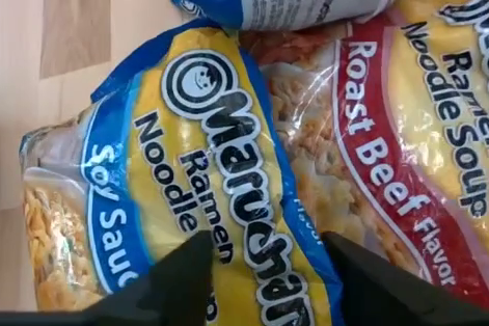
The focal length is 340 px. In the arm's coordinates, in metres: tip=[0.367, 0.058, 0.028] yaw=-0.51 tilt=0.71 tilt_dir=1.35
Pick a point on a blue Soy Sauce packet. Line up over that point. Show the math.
Blue Soy Sauce packet: pixel (211, 177)
Spot straight below the gripper: (268, 246)
Gap right in the picture ≈ -0.012 m
Gap up in the picture ≈ 0.016 m
Picture right, in the arm's axes = (cos(yaw), sin(yaw)) = (cos(-0.51), sin(-0.51)) = (0.873, -0.488)
Picture up, in the arm's axes = (-sin(yaw), cos(yaw)) = (0.488, 0.873)
Move = gap right × picture right + gap up × picture up = -0.012 × (0.873, -0.488) + 0.016 × (0.488, 0.873) = (-0.003, 0.020) m
New position = tip + move = (0.367, 0.058) + (-0.003, 0.020) = (0.364, 0.078) m
Length of the move = √((-0.003)² + 0.020²) = 0.02022 m
Lined up before the move (within 0.02 m)? 0.02022 ≥ 0.02, so no
